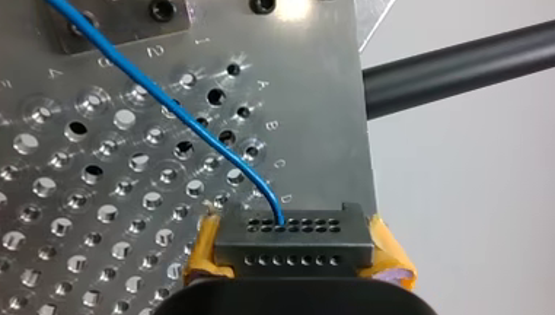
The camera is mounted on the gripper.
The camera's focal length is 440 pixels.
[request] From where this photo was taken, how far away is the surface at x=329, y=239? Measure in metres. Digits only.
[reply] 0.111
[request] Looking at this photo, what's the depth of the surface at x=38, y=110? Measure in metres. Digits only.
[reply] 0.181
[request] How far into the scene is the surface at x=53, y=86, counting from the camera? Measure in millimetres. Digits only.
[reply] 180
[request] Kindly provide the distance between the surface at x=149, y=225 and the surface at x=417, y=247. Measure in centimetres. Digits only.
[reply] 103.9
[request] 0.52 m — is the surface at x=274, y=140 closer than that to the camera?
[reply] yes
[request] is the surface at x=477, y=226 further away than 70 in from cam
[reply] no
